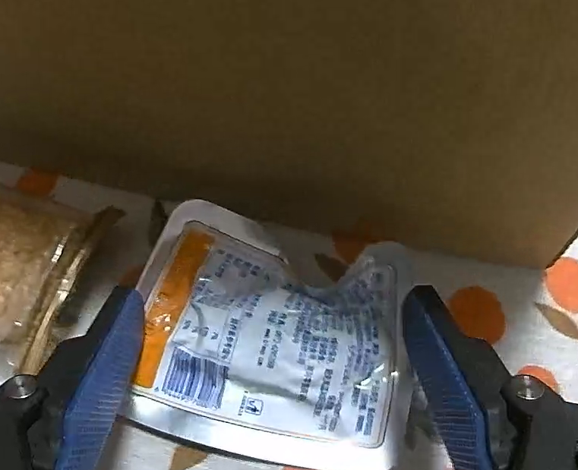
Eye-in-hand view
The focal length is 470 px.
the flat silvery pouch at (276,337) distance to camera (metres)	0.12
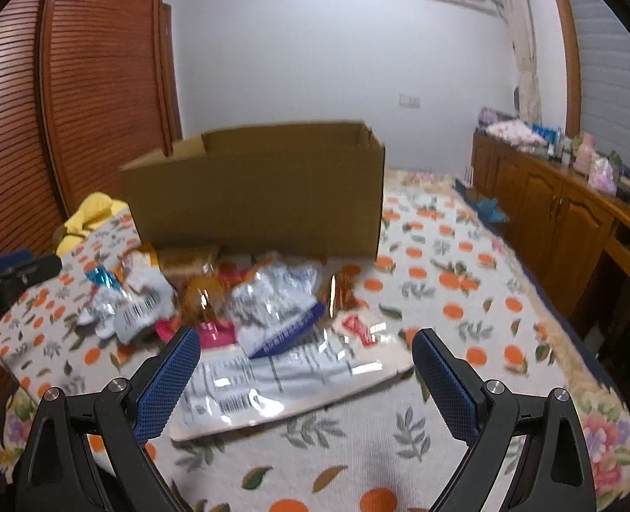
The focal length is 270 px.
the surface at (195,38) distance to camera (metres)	1.56
